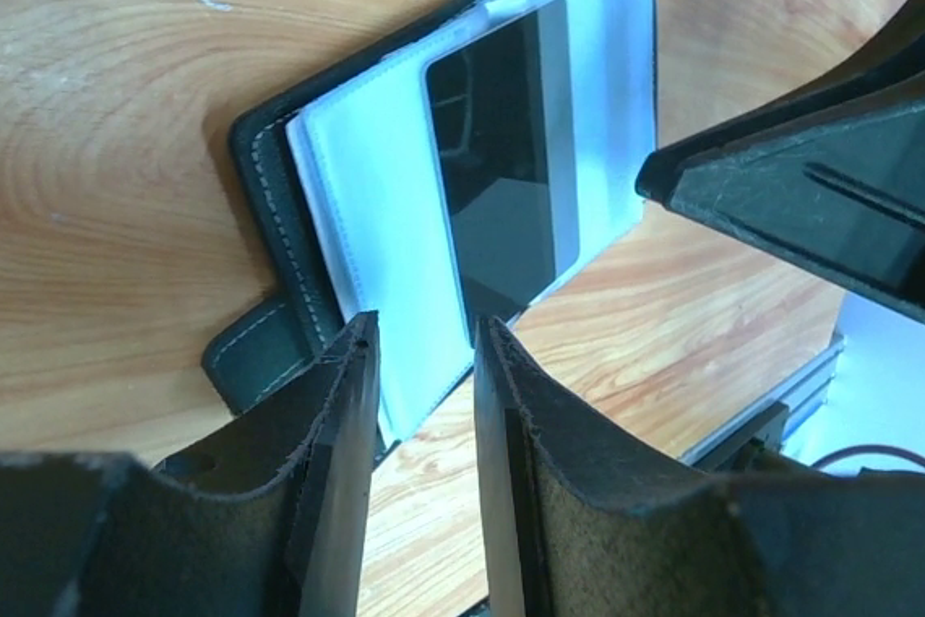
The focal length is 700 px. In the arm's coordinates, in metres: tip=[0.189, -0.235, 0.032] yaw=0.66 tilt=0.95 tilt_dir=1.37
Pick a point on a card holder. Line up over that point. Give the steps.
Card holder: at (268, 343)
Spot straight below the gripper: (366, 301)
Offset right in the picture ≈ -0.022 m
Offset up in the picture ≈ -0.006 m
Picture right, in the arm's axes = (cos(yaw), sin(yaw)) = (cos(0.66), sin(0.66)) = (0.790, 0.613)
Picture up, in the arm's axes = (-sin(yaw), cos(yaw)) = (-0.613, 0.790)
Move = offset right * picture right + offset up * picture up = -0.022 * (0.790, 0.613) + (-0.006) * (-0.613, 0.790) = (-0.014, -0.018) m
New position = tip + move = (0.189, -0.235) + (-0.014, -0.018) = (0.175, -0.253) m
Length of the move = sqrt((-0.014)^2 + (-0.018)^2) = 0.023 m
Lined up to begin with (within 0.02 m)? 0.023 >= 0.02, so no
